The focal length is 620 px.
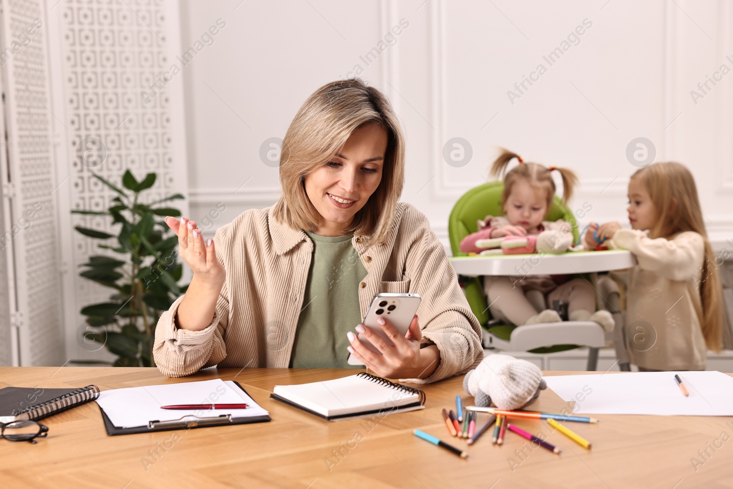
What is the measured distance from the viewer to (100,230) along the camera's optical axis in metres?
3.39

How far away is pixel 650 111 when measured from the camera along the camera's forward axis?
3.57 metres

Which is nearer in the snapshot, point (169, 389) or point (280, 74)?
point (169, 389)

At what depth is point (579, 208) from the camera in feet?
11.8

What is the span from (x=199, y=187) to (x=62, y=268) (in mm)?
842

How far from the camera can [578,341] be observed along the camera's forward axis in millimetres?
2613

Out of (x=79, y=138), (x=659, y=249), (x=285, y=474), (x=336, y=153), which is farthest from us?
(x=79, y=138)

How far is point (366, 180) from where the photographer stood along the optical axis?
1469 millimetres

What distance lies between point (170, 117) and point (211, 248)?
7.79 ft

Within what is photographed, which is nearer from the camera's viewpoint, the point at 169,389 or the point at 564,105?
the point at 169,389

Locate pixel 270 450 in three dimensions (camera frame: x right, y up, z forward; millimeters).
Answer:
(-146, -313, 935)

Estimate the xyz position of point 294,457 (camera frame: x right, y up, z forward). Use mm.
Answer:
(-106, -315, 909)

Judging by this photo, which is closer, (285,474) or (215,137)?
(285,474)

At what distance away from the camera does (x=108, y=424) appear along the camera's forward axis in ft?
3.40

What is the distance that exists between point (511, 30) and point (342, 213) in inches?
98.3

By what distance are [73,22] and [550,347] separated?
2929 millimetres

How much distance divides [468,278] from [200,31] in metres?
2.05

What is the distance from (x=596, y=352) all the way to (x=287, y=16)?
2.42 m

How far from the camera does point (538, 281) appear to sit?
2838mm

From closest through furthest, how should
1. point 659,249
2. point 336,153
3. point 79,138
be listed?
1. point 336,153
2. point 659,249
3. point 79,138

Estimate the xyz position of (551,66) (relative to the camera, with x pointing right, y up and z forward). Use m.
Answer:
(1.07, 1.02, 3.54)

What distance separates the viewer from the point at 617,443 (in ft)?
3.12

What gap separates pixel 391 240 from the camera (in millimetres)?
1582
